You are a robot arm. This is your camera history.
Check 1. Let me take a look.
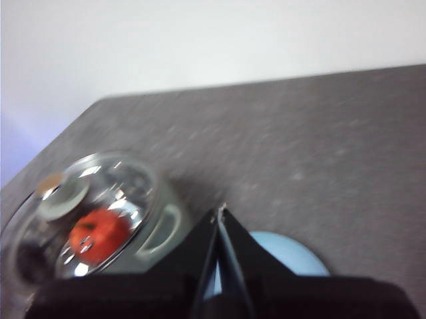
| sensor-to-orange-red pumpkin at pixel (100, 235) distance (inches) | 16.0 |
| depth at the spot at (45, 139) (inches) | 55.9 |
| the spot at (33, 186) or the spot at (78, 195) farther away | spot at (33, 186) |
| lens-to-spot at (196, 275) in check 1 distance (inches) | 3.0 |
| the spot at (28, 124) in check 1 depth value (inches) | 54.5 |
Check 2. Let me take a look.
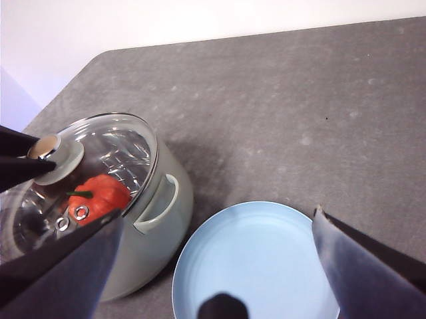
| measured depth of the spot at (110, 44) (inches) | 38.5 |
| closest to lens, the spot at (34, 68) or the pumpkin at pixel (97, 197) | pumpkin at pixel (97, 197) |
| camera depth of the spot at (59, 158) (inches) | 14.0 |
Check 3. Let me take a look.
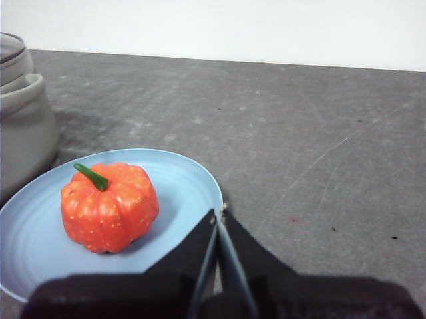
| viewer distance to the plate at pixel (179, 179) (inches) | 13.3 |
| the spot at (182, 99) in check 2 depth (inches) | 26.6 |
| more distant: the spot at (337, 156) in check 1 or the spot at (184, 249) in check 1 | spot at (337, 156) in check 1 |
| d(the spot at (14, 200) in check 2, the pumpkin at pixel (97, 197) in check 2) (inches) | 4.9 |
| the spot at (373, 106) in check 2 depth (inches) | 18.9 |
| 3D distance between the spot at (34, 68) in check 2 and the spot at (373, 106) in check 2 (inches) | 50.5 |
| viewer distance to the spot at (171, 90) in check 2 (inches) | 28.1 |
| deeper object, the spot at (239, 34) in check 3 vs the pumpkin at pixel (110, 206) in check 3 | spot at (239, 34) in check 3 |
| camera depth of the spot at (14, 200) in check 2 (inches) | 16.4 |
